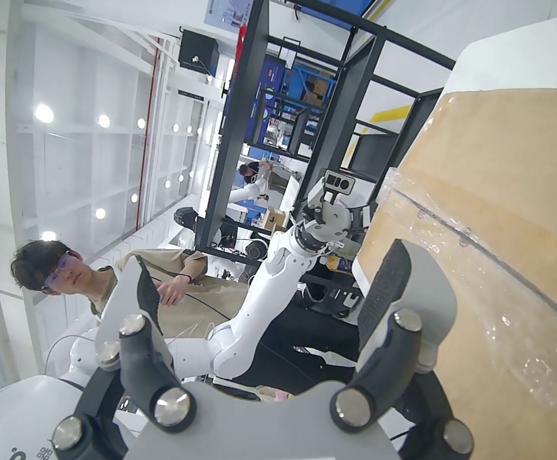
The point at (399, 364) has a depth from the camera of 6.3 cm.
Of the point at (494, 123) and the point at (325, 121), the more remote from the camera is the point at (325, 121).
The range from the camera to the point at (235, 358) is 54.7 cm.
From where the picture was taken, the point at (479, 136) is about 20.6 cm away.
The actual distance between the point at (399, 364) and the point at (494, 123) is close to 23.8 cm.
